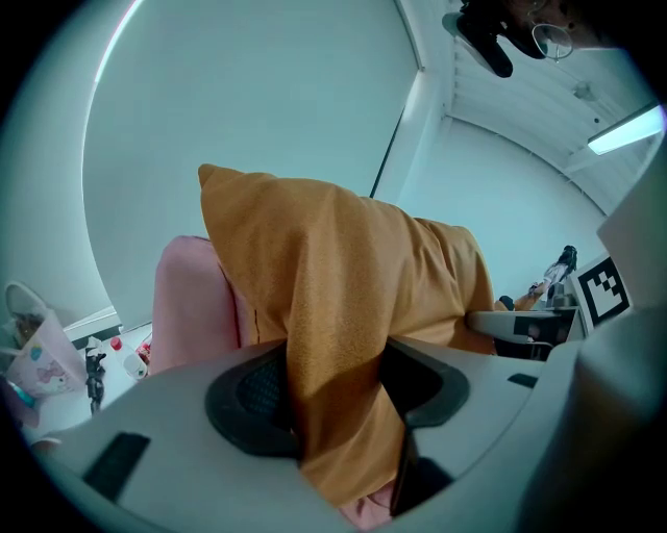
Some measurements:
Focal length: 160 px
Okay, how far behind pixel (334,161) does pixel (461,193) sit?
Roughly 0.909 meters.
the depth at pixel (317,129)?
Roughly 0.593 meters.
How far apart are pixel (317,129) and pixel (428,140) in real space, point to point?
Roughly 1.560 meters.
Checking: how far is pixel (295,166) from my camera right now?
Roughly 0.624 meters.
